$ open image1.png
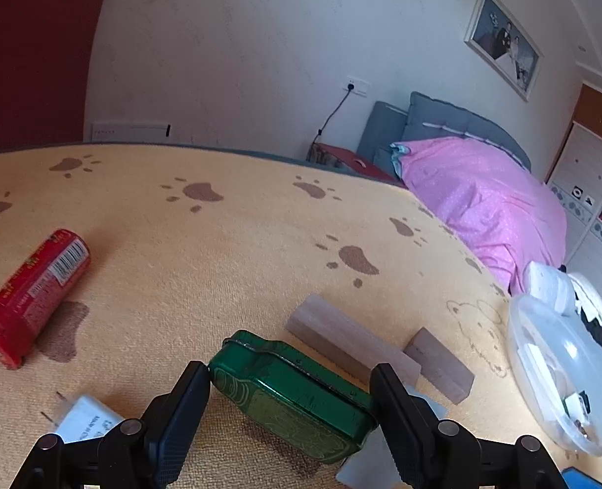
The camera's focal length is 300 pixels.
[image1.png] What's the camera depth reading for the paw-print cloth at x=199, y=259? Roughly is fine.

The depth is 215 mm.

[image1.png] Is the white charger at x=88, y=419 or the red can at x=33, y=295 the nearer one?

The white charger.

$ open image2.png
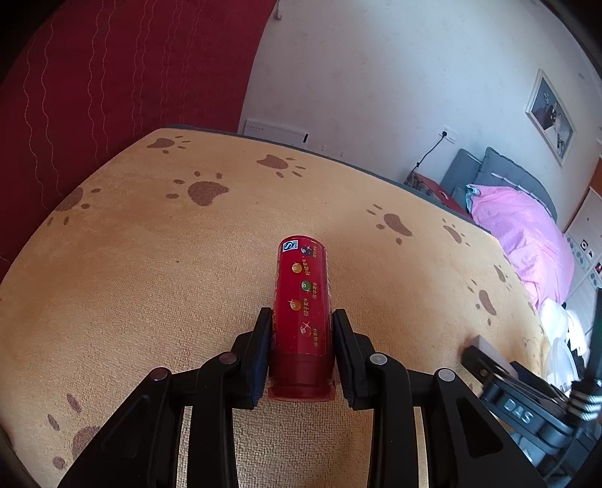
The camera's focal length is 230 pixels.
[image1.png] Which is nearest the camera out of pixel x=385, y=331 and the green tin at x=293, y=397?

The green tin at x=293, y=397, I think.

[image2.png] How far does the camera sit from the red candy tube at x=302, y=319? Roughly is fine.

I'd estimate 101 mm.

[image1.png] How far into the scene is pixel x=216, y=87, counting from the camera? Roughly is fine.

Close to 1342 mm.

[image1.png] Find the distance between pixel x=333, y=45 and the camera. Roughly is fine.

1400 mm from the camera.

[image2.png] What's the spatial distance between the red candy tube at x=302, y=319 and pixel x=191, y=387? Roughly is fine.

The distance is about 56 mm.

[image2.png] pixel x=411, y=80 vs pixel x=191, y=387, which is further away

That's pixel x=411, y=80.

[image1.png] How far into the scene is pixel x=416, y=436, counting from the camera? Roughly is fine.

Around 68 mm.

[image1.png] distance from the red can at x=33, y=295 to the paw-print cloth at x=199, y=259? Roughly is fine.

I'd say 122 mm.

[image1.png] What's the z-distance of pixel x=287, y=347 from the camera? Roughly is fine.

Maybe 109 mm.

